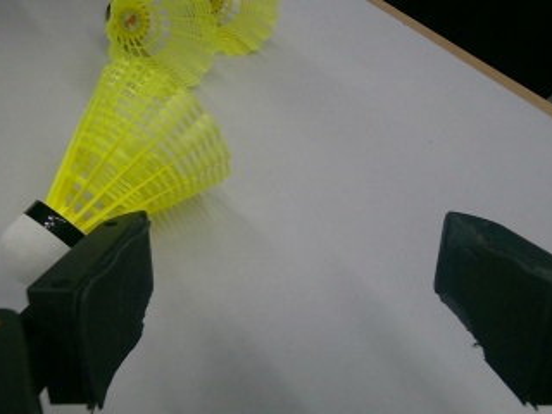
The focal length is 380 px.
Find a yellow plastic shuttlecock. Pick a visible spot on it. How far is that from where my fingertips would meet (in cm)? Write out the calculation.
Where the fingertips would meet: pixel (291, 228), depth ~ 11.2 cm
Yellow plastic shuttlecock: pixel (161, 30), depth ~ 22.7 cm
Forward = object depth - fingertip depth = 22.7 - 11.2 = 11.5 cm
Right of the fingertips ~ -7.0 cm
Down from the fingertips ~ -11.4 cm
Total distance = sqrt(forward**2 + right**2 + down**2) = sqrt(11.5**2 + (-7.0)**2 + (-11.4)**2) = 17.6 cm
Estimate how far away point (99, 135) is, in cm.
13.0
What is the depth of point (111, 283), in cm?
7.1
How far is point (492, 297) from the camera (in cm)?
7.6
